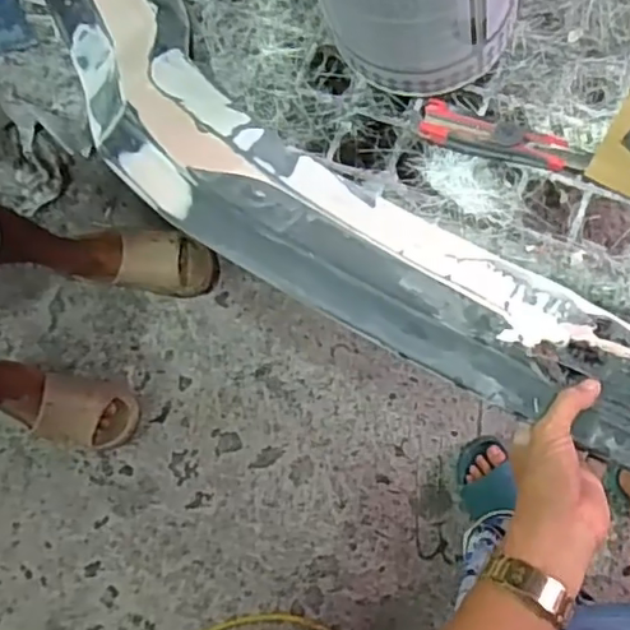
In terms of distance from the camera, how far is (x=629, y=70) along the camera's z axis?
0.582 meters

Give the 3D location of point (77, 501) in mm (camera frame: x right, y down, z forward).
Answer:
(-439, 350, 1471)

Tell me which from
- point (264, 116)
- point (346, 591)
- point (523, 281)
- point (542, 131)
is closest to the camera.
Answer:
point (523, 281)

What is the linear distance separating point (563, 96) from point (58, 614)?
1320 mm

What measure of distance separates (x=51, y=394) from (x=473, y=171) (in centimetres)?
106.8

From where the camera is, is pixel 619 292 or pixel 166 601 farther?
pixel 166 601

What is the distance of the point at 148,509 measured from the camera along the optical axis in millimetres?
1435

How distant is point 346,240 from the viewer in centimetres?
56.0

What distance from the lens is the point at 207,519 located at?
140.4cm

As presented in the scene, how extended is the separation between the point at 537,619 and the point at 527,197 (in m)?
0.329

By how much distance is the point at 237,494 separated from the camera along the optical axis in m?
1.398

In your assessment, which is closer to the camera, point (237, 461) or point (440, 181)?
point (440, 181)

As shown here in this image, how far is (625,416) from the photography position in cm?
50.7

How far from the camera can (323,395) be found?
4.515ft

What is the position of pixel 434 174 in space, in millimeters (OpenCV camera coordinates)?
(102, -120, 610)

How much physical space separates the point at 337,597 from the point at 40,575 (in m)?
0.564

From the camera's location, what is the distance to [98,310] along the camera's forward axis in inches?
58.96

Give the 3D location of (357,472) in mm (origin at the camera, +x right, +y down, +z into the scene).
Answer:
(82, 287, 1350)

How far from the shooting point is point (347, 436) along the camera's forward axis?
1.361m

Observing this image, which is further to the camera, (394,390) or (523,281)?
(394,390)

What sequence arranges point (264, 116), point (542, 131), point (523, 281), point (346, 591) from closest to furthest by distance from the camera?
point (523, 281), point (542, 131), point (264, 116), point (346, 591)

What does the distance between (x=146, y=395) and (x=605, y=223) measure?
41.86 inches

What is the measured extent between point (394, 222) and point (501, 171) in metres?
0.119
